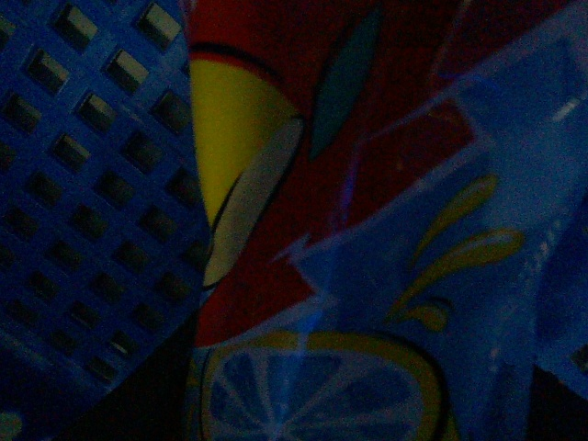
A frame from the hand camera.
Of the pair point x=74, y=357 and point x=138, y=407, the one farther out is point x=74, y=357.
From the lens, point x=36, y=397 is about eleven centimetres away.
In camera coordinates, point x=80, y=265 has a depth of eleven centimetres.
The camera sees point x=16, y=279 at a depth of eleven centimetres.
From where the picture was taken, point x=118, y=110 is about nine centimetres away.
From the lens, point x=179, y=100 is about nine centimetres away.
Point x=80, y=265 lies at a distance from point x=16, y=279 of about two centimetres.
